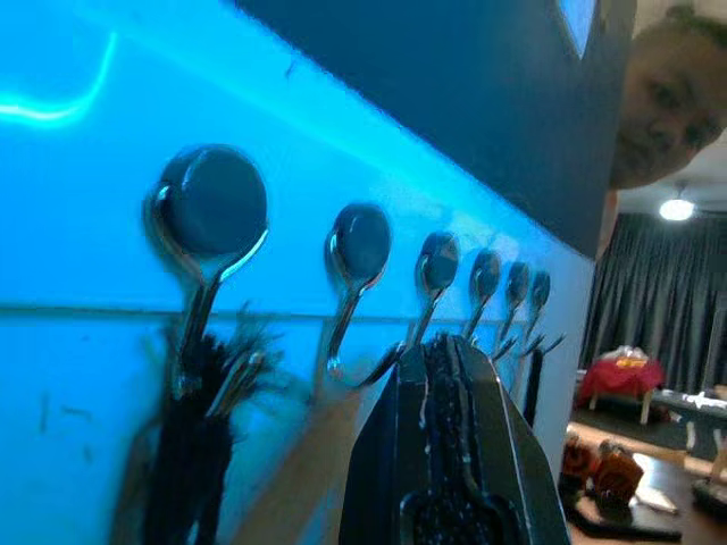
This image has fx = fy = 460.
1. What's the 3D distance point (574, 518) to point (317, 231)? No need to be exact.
Close to 720 millimetres.
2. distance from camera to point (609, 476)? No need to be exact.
Close to 716 millimetres.
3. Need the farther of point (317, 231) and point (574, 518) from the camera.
Point (574, 518) is the more distant one.
